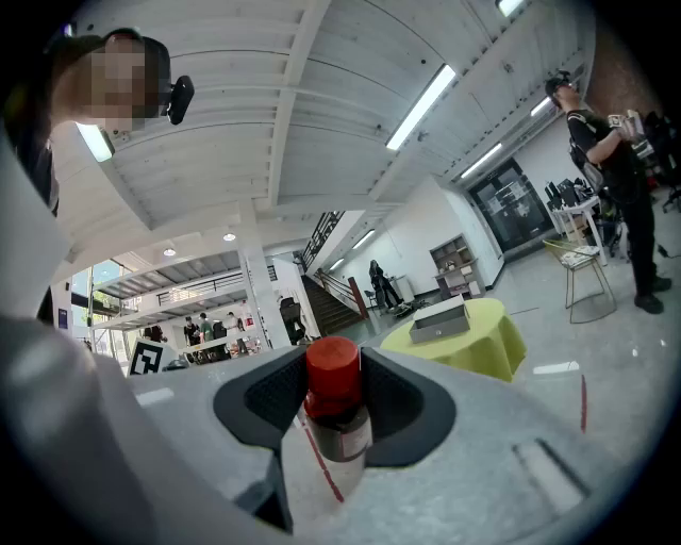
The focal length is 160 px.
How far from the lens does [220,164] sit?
1.499 metres

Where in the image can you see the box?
(438, 320)

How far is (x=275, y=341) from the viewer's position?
5.814ft

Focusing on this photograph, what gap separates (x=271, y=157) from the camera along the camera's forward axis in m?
1.642

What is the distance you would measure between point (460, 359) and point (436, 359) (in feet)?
0.254

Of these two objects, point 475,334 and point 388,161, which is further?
point 388,161

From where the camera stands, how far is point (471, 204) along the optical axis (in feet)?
12.530

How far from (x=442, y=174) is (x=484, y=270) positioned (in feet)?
8.538

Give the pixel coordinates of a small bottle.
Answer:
(337, 410)

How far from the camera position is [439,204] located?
3.170 meters

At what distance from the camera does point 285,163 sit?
191.5 cm

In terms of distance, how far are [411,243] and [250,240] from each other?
379.1cm

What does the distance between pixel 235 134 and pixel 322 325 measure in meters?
4.224

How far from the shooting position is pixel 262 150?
1597 mm

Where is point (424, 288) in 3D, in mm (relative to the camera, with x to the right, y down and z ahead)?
(2342, 553, 4026)

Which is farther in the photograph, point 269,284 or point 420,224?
point 420,224

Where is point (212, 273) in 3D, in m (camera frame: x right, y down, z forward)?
(-1.651, 0.059, 1.810)

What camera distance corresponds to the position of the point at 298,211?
2698mm

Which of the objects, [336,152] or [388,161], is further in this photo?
[388,161]
